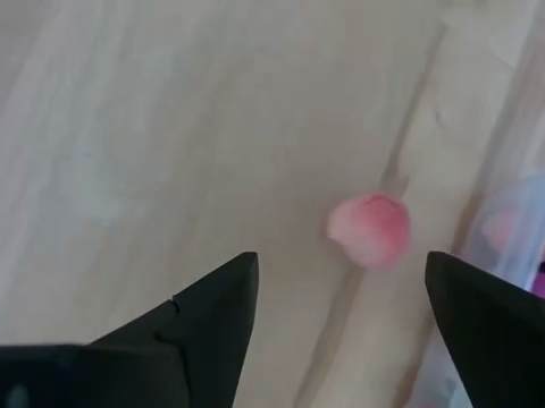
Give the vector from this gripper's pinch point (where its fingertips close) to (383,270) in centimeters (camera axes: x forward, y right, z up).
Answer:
(5.4, 2.8, -1.0)

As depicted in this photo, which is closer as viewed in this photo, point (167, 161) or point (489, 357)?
point (489, 357)

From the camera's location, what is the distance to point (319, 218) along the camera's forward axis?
0.508 ft

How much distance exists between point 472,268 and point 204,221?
97 millimetres

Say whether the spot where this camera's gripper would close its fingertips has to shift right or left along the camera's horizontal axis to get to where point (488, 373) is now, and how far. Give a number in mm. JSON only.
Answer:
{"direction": "right", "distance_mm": 23}

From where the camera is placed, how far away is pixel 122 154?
5.53 inches

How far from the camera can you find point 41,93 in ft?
0.444

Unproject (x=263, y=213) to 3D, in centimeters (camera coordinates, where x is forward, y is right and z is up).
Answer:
(15.1, -0.3, -0.4)

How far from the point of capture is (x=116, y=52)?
5.48 inches

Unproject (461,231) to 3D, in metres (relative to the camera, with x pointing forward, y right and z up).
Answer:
(0.168, 0.091, -0.013)

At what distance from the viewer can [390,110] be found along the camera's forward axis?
160mm

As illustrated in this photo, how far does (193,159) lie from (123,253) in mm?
43

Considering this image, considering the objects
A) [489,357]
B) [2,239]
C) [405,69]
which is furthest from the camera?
[405,69]

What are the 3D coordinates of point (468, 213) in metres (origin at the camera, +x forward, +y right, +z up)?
(0.169, 0.095, -0.005)

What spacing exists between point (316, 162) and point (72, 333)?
4.40 inches

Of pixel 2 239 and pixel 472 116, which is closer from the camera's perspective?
pixel 2 239

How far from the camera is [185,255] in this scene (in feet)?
0.477

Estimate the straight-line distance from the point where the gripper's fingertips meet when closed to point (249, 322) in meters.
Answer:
0.032

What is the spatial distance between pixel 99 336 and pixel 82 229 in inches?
1.56

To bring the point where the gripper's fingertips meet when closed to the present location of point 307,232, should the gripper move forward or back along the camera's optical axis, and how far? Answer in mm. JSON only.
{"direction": "forward", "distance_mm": 47}

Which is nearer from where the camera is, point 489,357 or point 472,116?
point 489,357

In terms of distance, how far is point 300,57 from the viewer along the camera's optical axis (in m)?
0.152

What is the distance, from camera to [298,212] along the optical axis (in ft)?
0.503

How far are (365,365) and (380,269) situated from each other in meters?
0.044

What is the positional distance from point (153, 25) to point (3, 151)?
2.66 inches

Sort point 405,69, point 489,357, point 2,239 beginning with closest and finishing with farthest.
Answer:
point 489,357 < point 2,239 < point 405,69

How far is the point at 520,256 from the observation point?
0.393 ft
